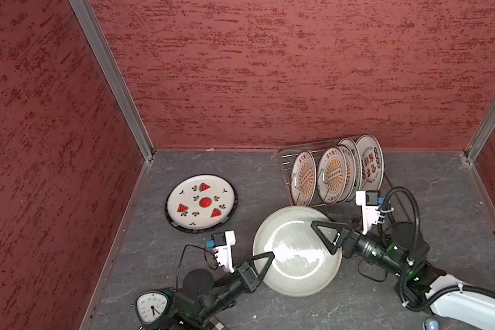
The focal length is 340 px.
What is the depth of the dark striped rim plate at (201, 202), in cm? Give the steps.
Edges: (163, 202), (239, 202)
True span ≈ 23.7 cm
Span in pixels = 239 - 163 = 76 px
Distance from the camera = focal length * true span / span in pixels = 340 * 23.7 / 76 = 106.0 cm
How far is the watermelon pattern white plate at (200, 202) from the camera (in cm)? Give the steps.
Edges: (163, 202), (237, 202)
True span ≈ 23.1 cm
Span in pixels = 237 - 163 = 74 px
Distance from the camera = focal length * true span / span in pixels = 340 * 23.1 / 74 = 106.1 cm
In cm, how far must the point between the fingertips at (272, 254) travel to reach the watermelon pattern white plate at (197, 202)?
40.2
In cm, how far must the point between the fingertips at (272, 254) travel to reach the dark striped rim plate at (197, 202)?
40.2
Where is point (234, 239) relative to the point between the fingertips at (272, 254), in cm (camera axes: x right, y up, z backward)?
-8.1, 4.2, 4.2
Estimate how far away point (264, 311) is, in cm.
87.1
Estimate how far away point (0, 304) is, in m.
0.644
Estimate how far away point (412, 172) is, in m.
1.191
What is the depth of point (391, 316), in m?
0.869
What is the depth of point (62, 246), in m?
0.826
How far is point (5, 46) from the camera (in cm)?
65.8
